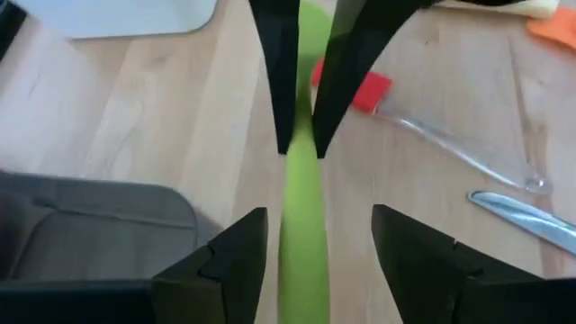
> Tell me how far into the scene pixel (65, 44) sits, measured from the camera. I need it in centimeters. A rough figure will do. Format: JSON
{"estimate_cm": 30}
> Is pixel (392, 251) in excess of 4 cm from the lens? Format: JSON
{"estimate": true}
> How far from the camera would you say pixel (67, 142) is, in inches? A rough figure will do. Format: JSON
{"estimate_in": 10}
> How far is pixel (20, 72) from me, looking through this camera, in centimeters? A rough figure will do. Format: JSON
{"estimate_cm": 30}
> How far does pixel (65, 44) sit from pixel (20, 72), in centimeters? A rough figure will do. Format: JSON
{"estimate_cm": 5}
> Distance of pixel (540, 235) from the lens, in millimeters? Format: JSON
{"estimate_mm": 159}
